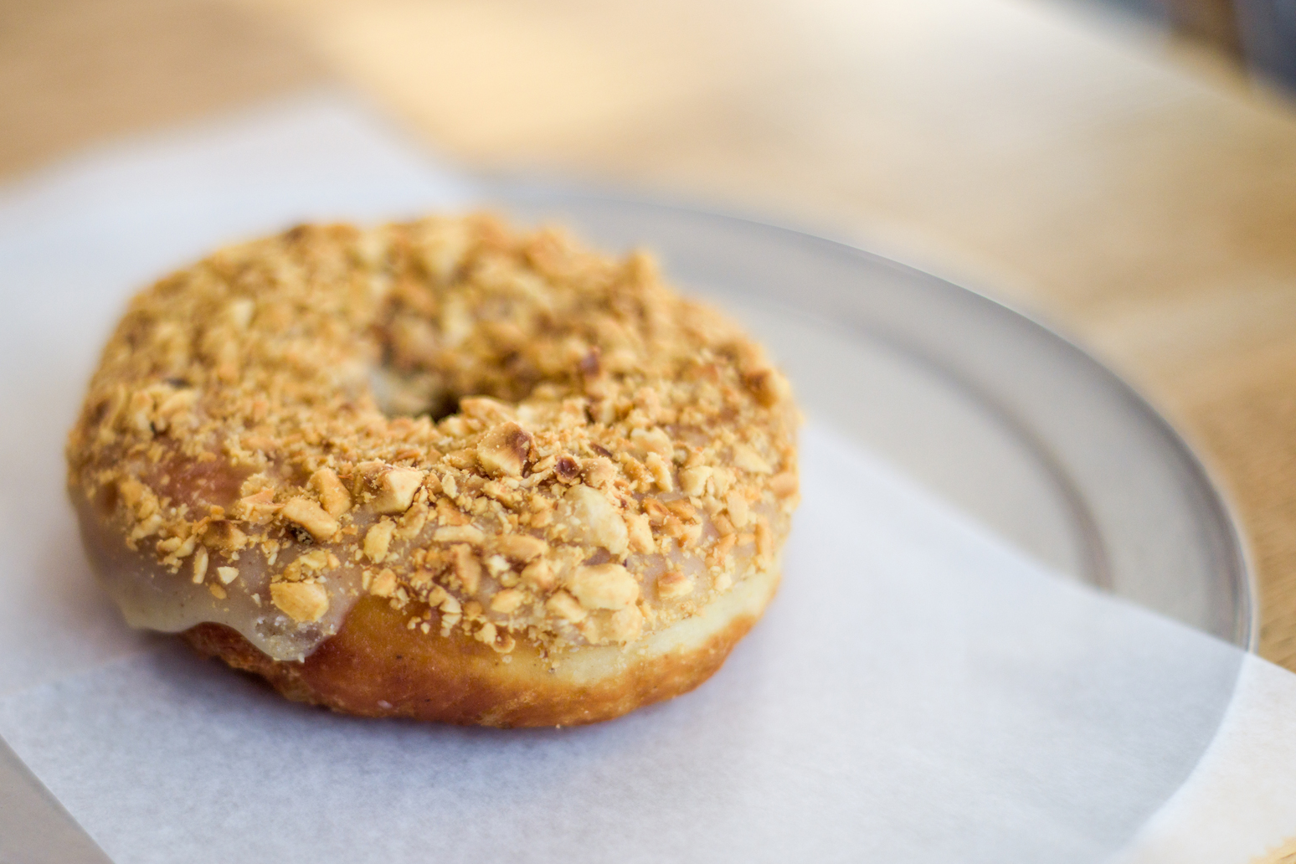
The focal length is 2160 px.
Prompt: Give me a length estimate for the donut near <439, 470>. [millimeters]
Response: 93mm

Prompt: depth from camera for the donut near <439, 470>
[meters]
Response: 0.274m

